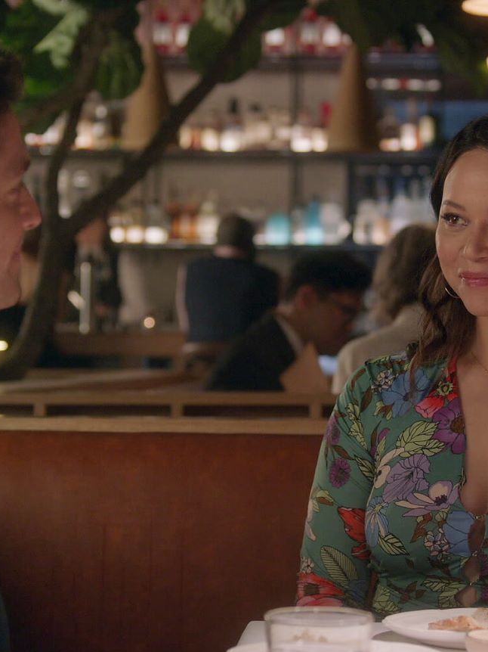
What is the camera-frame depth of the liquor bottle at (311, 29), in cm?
721.1
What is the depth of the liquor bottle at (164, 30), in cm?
723.4
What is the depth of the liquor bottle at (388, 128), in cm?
699.2
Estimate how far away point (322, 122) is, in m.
7.090
